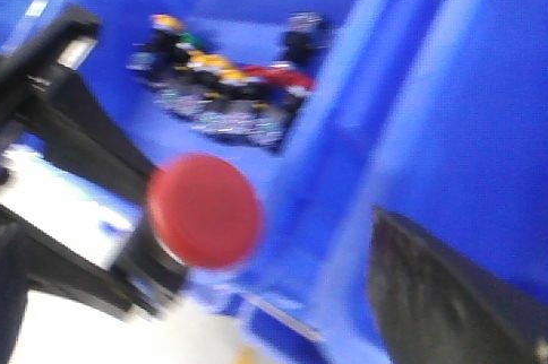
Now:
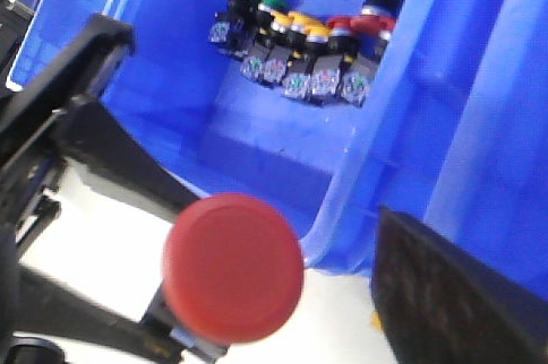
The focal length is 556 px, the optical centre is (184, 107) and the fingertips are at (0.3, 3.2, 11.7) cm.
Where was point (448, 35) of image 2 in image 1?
[361, 94]
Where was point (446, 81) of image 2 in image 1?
[356, 133]
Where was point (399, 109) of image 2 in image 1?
[315, 150]
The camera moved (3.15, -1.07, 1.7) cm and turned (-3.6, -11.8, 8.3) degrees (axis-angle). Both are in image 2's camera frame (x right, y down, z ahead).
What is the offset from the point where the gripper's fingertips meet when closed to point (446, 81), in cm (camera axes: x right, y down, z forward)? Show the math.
Same point in image 1: (356, 133)
Lens distortion: small
Without the rotation = (356, 133) rotated by (3.6, 11.8, -8.3) degrees = (491, 63)
Parallax in x = 491 - 446 = 45 px
Pixels from centre = 491 - 184 = 307 px
Depth = (focal length * move right - pixels from centre * move ahead) / parallax = (556 * 3.15 - 307 * 1.7) / 45 = (1751.4 - 521.9) / 45 = 1229.5 / 45 = 27.3 cm
Right of the camera: about 12.7 cm
Down from the camera: about -1.3 cm
From the fingertips = (right, down, depth) - fingertips = (12.7, -1.3, 27.3) - (0.3, 3.2, 11.7) = (12.4, -4.5, 15.6) cm
Between the fingers? no
